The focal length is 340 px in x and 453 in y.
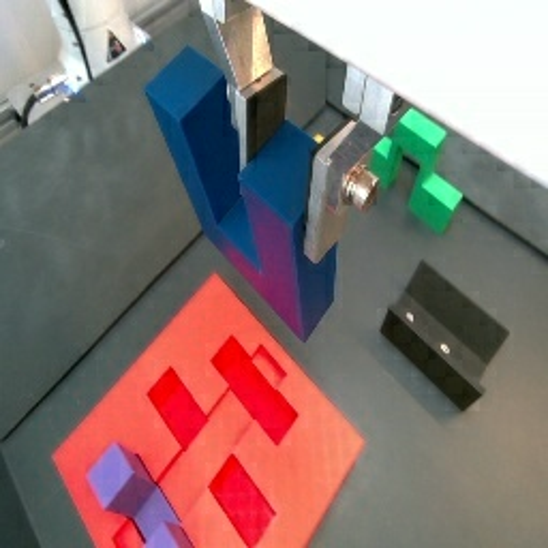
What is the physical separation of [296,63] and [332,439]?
474 millimetres

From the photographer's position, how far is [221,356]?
0.406 m

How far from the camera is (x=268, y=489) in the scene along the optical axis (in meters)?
0.324

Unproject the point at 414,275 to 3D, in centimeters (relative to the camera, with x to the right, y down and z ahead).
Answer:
(19.7, -0.1, 44.9)

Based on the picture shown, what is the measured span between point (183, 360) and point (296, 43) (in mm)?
451

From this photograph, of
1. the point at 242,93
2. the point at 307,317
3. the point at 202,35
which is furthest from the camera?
the point at 202,35

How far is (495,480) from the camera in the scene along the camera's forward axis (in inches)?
14.40

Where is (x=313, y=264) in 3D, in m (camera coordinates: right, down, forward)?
(0.023, -0.005, 0.169)

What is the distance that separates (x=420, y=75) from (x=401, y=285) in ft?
1.426

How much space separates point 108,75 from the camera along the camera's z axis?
0.436 m

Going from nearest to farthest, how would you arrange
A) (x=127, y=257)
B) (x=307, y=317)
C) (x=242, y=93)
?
(x=242, y=93), (x=307, y=317), (x=127, y=257)

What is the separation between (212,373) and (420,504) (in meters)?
0.250

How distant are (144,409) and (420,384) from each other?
32.7 cm

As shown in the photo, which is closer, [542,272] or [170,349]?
[170,349]

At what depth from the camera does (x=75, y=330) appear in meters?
0.436

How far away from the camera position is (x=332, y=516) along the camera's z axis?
1.176 ft

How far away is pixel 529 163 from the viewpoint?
0.062m

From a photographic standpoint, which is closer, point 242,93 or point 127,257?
point 242,93

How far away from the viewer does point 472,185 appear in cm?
51.7

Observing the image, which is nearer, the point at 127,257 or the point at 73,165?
the point at 73,165

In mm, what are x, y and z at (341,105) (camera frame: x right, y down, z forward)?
(136, -235, 613)

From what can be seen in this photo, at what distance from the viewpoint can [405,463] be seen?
1.236 ft

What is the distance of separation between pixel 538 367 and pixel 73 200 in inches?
23.93
